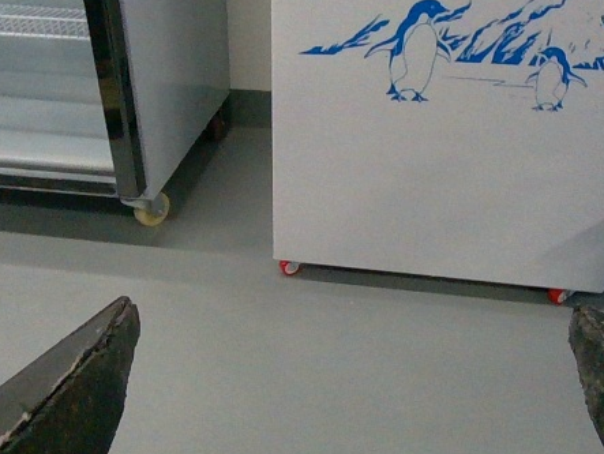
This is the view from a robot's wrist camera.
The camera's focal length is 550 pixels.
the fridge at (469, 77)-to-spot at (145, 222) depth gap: 37 centimetres
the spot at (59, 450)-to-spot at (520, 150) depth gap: 62 centimetres
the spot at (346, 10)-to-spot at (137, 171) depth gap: 20 centimetres
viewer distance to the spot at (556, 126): 67 centimetres
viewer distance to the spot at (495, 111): 67 centimetres
